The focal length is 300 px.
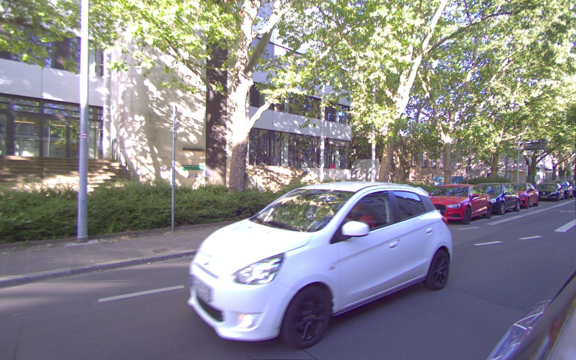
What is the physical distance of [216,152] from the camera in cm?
1758

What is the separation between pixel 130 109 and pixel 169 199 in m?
8.78

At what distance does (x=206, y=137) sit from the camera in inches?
678

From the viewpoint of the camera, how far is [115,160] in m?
14.9

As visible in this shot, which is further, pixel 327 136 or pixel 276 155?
pixel 327 136

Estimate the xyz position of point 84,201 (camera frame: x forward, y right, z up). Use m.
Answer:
(6.55, -4.39, -0.52)

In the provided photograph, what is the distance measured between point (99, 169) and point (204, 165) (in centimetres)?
523

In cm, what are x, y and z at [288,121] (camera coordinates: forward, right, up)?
(2739, 40, 489)

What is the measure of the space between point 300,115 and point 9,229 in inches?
960

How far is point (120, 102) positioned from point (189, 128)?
140 inches

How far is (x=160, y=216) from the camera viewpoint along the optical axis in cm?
784

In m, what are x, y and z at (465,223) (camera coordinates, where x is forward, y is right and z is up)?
(10.52, 6.40, -1.60)

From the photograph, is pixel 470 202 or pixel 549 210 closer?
pixel 470 202

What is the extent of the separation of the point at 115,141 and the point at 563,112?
36.9m

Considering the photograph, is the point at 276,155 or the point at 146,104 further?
the point at 276,155

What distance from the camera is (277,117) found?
26596mm

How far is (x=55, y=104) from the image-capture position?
20.3 m

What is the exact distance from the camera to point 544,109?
28417 millimetres

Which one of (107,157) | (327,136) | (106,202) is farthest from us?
(327,136)

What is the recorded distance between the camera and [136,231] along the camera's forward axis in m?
7.41

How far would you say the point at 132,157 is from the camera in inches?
594

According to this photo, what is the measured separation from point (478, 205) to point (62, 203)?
43.8 ft

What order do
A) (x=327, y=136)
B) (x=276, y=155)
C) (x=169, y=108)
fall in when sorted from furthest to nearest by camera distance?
(x=327, y=136), (x=276, y=155), (x=169, y=108)
